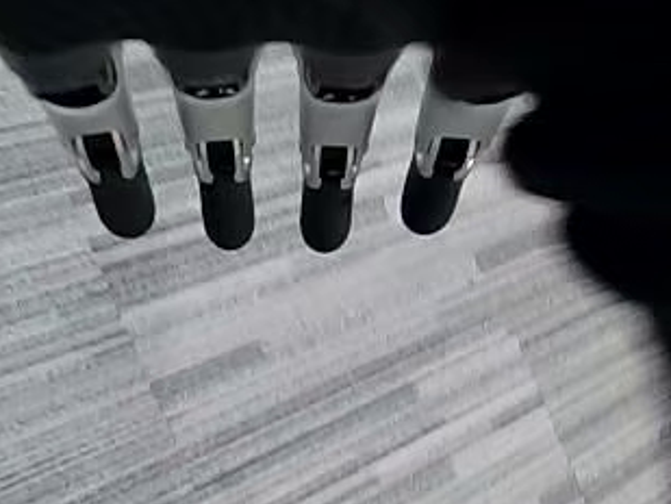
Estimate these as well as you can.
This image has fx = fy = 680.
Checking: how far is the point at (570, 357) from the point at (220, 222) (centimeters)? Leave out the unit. 79
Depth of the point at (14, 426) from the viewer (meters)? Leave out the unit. 0.57
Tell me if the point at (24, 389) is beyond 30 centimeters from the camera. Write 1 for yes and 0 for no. 1
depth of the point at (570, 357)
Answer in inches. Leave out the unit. 35
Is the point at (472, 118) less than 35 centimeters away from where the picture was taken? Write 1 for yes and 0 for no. 1
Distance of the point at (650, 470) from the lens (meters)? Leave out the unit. 0.91
